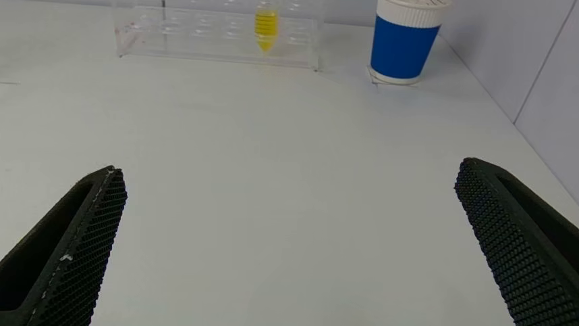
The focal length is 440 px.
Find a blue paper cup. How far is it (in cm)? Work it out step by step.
Location: (407, 24)
Edges: (374, 31), (435, 38)
Apparent span = sqrt((435 - 374)^2 + (38 - 31)^2) = 61 px
Physical span ≈ 6.3 cm
Depth = focal length * physical span / apparent span = 440 * 6.3 / 61 = 45.4 cm
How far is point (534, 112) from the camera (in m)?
0.415
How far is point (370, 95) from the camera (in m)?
0.474
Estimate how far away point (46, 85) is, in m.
0.446
